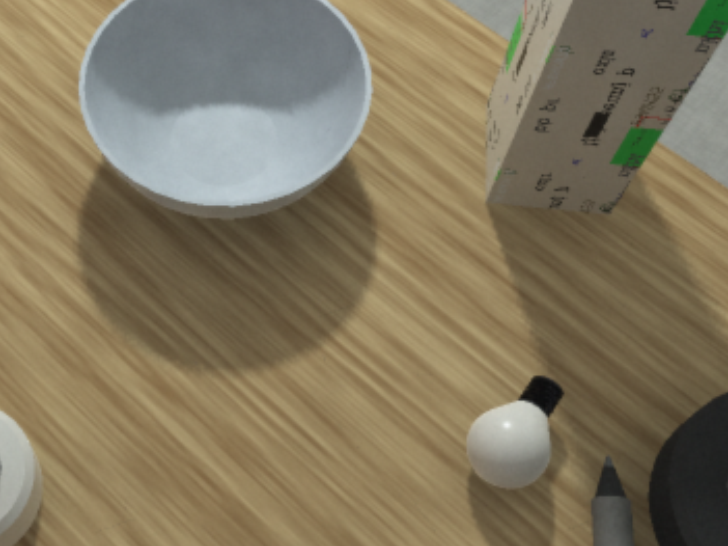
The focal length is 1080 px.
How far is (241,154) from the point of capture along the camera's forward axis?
24.37 inches

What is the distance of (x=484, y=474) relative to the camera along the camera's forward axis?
0.533m

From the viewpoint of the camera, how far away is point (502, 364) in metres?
0.584

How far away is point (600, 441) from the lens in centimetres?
57.1

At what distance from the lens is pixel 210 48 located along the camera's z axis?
24.90 inches

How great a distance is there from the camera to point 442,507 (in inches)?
21.47
